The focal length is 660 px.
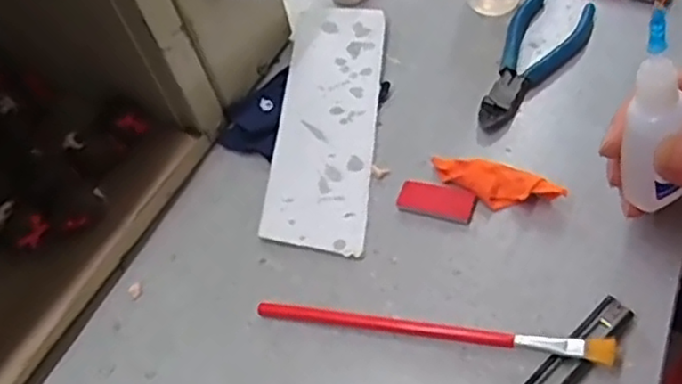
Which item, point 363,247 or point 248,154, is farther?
point 248,154

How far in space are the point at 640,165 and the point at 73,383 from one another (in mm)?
272

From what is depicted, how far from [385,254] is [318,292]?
3.9cm

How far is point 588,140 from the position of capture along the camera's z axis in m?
0.36

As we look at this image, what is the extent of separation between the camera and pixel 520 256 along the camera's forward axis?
0.33 m

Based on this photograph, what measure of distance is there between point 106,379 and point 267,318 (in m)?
0.07

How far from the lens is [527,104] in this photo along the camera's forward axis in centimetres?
39.0

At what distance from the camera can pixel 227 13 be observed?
15.60 inches

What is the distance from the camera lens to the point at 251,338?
325 millimetres

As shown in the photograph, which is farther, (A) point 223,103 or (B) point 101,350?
(A) point 223,103

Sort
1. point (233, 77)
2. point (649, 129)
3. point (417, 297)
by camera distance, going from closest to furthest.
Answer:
point (649, 129) → point (417, 297) → point (233, 77)

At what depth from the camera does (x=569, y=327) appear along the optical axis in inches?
11.58

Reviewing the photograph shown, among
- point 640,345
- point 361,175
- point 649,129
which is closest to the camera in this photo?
point 649,129

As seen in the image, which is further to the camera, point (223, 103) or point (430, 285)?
point (223, 103)

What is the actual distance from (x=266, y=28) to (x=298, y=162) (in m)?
0.10

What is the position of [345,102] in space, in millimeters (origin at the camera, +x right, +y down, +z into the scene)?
(5, -52, 406)

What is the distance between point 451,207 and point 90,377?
189 mm

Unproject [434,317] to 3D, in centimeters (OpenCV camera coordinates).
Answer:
(4.5, 6.1, 31.3)

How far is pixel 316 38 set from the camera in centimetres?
43.9

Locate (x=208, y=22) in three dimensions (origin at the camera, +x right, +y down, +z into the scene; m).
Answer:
(-0.067, -0.089, 0.383)

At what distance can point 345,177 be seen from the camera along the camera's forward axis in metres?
0.37

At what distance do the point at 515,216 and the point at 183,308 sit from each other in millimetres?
173

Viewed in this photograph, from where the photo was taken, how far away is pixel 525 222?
33.9cm
